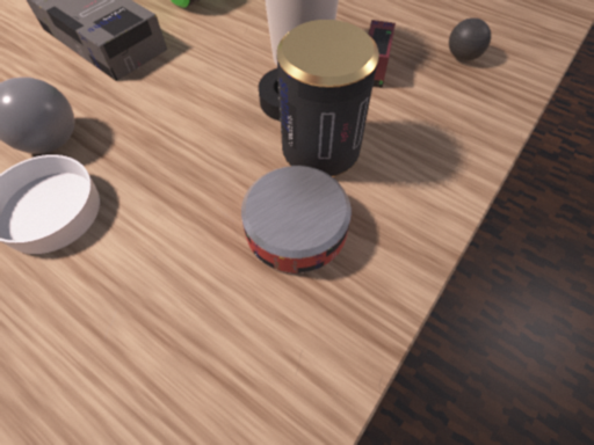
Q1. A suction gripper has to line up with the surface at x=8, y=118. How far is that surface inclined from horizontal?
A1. 50 degrees

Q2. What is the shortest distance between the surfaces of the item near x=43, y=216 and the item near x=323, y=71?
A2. 16.6 cm

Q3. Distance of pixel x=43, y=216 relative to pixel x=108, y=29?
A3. 20.7 cm

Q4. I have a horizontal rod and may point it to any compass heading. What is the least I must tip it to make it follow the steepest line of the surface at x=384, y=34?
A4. 0 degrees

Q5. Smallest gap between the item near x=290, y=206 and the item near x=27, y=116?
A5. 18.2 cm

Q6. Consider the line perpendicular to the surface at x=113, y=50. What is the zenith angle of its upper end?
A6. 90 degrees

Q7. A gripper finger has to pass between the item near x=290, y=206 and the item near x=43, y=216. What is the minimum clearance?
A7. 12.8 cm

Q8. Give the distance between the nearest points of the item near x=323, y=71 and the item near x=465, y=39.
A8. 15.7 cm

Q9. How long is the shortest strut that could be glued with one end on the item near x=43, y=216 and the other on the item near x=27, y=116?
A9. 0.9 cm

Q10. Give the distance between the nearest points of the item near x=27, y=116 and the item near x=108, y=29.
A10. 6.3 cm

